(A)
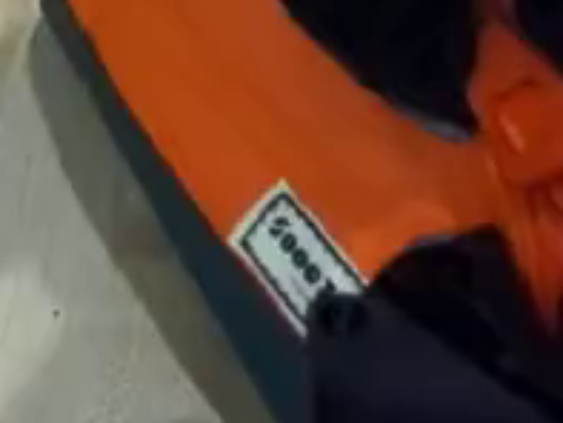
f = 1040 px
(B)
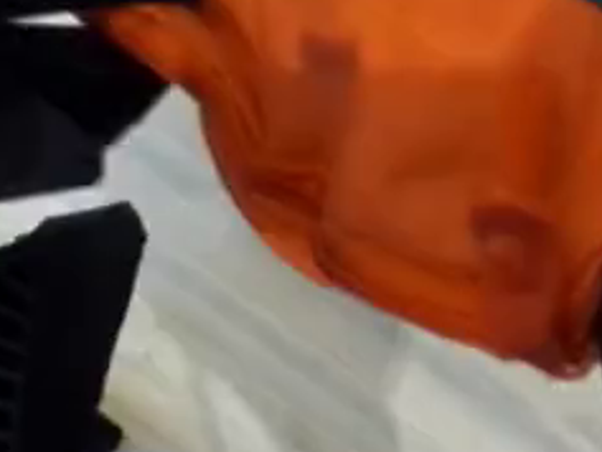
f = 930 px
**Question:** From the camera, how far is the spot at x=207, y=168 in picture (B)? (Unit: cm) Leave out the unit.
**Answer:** 38.5

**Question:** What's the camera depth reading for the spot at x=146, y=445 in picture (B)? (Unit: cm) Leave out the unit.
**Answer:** 50.4

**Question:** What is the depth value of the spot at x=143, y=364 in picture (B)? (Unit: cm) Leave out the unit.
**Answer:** 46.7

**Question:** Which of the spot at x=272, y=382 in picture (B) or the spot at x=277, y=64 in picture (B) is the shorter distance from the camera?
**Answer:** spot at x=277, y=64 in picture (B)

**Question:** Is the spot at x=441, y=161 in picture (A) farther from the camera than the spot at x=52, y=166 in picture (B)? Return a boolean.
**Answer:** false

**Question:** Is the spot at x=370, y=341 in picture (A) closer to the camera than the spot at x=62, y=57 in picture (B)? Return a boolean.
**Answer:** true

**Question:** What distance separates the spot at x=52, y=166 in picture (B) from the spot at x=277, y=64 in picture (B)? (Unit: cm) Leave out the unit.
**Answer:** 6.2

